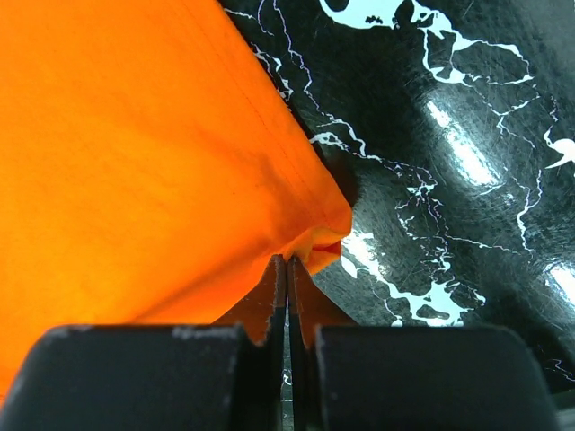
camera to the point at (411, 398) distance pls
The depth is 3.0 cm.
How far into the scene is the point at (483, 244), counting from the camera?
About 17.4 cm.
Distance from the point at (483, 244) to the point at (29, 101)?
They're about 25.6 cm apart.
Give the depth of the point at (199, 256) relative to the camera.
That's 21.9 cm.
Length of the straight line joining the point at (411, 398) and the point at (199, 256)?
About 20.1 cm.
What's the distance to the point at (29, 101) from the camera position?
The camera is 19.5 cm from the point at (29, 101).
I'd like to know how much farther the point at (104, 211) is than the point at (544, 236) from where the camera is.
Close to 5.9 cm.
